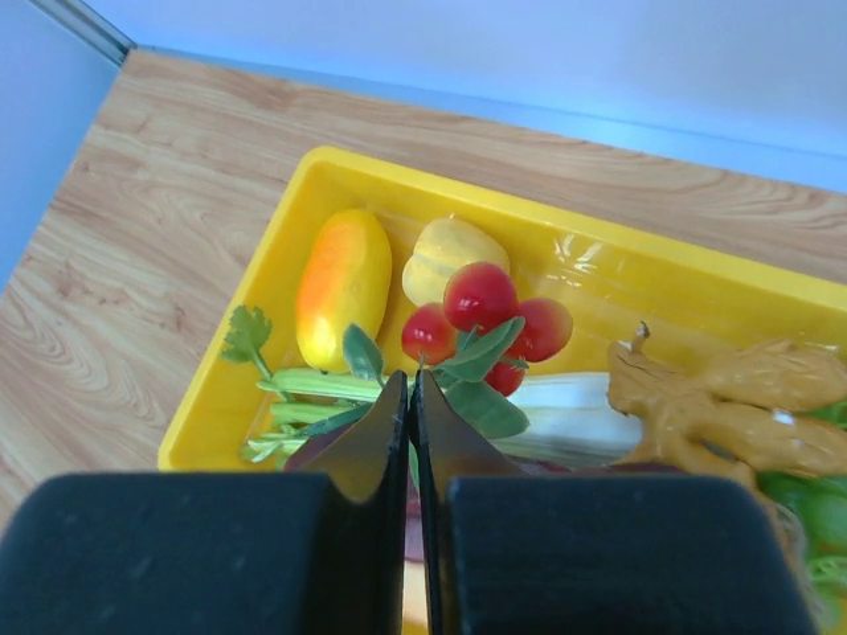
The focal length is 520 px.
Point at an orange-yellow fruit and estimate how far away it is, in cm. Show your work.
Location: (342, 285)
Endpoints: (328, 371), (358, 210)
Size in the image = sqrt((358 - 328)^2 + (371 - 210)^2) = 164 px
Actual size: about 11.0 cm
Depth = focal length * actual size / size in the image = 520 * 11.0 / 164 = 34.9 cm
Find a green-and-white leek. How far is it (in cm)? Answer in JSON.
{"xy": [582, 410], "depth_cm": 25.6}
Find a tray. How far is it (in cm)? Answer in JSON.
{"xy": [596, 258], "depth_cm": 27.7}
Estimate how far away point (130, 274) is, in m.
0.497
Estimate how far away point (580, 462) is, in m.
0.251
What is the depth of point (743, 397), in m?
0.211
